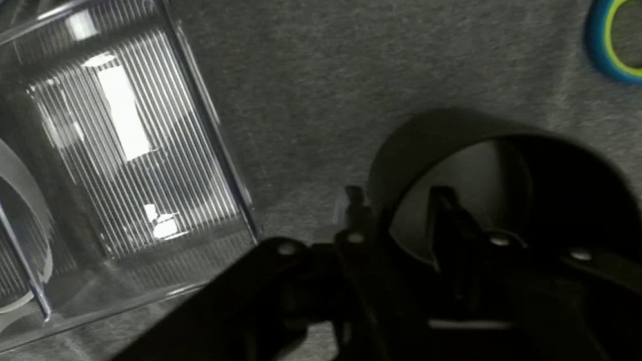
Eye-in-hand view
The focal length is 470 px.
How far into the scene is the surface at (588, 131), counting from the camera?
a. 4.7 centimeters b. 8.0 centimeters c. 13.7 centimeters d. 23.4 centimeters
d.
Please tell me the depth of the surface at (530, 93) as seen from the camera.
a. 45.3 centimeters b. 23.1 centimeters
b.
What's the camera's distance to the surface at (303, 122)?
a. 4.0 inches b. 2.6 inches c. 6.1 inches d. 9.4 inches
d.
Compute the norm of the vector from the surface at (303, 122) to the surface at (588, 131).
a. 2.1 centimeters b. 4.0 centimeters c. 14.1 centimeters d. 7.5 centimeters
c.
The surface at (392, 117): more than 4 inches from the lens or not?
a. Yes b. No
a.
